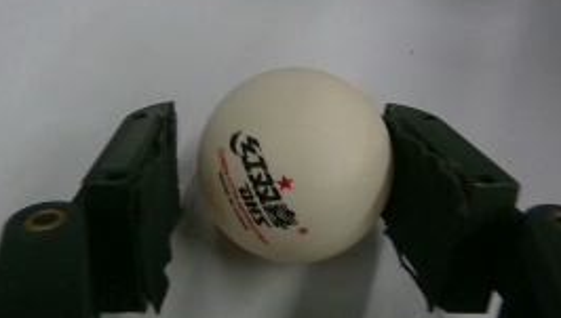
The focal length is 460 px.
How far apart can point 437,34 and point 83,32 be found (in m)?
0.110

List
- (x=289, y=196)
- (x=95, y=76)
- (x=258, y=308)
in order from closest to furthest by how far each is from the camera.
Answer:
(x=289, y=196) → (x=258, y=308) → (x=95, y=76)

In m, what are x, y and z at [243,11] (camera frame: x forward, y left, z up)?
(0.142, 0.012, 0.047)

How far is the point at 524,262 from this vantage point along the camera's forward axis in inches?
2.64

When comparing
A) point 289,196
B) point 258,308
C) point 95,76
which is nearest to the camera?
point 289,196

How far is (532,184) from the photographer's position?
0.418 feet

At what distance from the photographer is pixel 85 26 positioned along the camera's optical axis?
13.2cm

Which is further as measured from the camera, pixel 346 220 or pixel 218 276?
pixel 218 276

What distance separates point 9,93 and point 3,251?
0.079m

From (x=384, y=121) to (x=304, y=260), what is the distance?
0.032 metres

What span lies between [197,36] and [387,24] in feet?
0.198

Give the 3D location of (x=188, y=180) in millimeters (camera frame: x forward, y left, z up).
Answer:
(115, 23, -5)

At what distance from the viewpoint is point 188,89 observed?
0.126m

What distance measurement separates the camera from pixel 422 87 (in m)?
0.137

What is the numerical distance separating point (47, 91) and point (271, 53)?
0.065 metres

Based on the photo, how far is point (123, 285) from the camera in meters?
0.073

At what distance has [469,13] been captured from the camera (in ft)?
0.501

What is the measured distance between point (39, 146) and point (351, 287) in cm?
8.5

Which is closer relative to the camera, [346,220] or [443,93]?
[346,220]

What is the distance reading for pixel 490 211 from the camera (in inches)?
2.77

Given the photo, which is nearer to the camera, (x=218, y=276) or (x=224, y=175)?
(x=224, y=175)

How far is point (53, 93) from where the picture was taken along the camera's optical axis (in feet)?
0.394

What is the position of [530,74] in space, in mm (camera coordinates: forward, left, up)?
(144, -75, 26)
